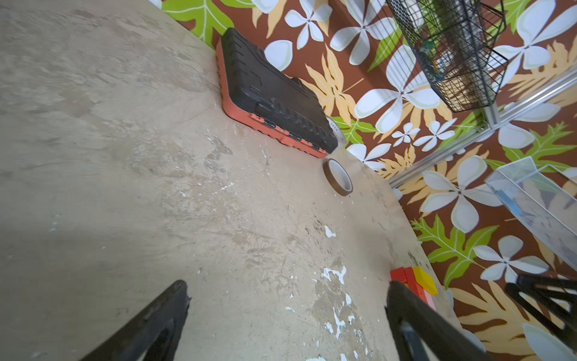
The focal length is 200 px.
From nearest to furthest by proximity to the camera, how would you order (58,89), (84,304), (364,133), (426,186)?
(84,304) < (58,89) < (364,133) < (426,186)

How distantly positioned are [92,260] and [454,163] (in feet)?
3.341

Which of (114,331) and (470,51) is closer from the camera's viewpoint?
(114,331)

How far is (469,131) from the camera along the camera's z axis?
0.753 m

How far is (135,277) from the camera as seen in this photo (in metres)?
0.150

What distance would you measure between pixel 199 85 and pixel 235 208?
20.1cm

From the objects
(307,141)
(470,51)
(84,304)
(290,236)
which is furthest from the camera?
(470,51)

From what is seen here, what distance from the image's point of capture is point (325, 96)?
572 millimetres

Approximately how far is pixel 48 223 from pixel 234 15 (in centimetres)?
43.9

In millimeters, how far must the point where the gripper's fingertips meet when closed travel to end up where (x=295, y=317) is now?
160

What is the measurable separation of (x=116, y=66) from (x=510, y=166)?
2.927ft

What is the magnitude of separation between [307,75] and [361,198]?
33.4cm

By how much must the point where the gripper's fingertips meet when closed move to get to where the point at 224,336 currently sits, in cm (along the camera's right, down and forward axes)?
(-5.2, 7.3, 7.5)

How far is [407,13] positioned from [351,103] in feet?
0.934

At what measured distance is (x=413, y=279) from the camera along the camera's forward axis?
39.5cm

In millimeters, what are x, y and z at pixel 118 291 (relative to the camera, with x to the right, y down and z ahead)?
(-117, 73, 140)

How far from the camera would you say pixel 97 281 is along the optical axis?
0.136 meters

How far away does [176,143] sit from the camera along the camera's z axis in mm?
234

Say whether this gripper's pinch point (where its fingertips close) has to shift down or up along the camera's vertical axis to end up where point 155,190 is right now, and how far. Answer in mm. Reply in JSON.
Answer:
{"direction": "up", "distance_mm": 40}

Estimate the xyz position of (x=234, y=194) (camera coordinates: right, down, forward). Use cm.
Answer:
(-6.7, 1.9, 25.4)

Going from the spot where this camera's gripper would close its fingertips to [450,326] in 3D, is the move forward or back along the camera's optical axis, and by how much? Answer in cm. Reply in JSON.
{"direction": "back", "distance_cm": 2.6}

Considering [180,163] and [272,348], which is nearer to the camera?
[272,348]

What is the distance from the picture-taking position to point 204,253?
19.2cm

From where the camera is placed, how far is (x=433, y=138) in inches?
29.97

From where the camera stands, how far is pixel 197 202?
215 millimetres

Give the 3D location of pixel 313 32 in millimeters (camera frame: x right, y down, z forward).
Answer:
(59, -304, 451)
